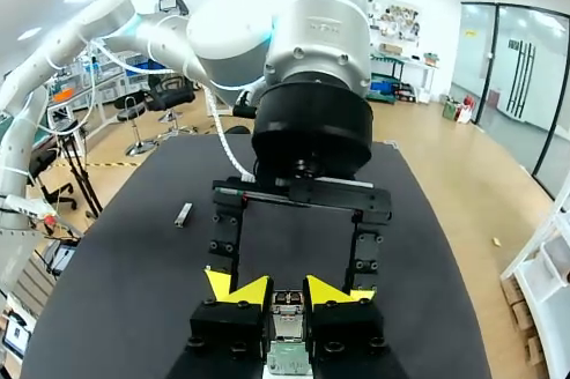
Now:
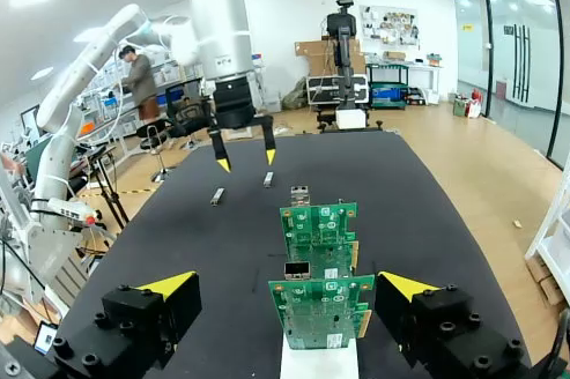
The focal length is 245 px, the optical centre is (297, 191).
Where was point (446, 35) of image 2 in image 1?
[448, 37]
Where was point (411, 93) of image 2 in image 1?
[402, 88]
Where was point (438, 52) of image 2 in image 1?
[436, 52]
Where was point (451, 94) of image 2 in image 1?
[443, 95]
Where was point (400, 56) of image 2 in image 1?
[397, 50]
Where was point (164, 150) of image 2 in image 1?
[141, 122]
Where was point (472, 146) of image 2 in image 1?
[458, 152]
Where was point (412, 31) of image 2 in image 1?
[413, 28]
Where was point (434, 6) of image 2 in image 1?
[440, 6]
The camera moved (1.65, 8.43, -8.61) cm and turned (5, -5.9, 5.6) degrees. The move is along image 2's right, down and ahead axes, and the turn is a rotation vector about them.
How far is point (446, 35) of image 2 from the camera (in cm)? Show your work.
Same point in image 1: (448, 37)
Lens distortion: too large to triangulate
Depth by eye ≈ 306.2 cm
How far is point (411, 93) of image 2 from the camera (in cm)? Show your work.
Same point in image 1: (402, 88)
Lens distortion: too large to triangulate
Depth by eye ≈ 349.2 cm
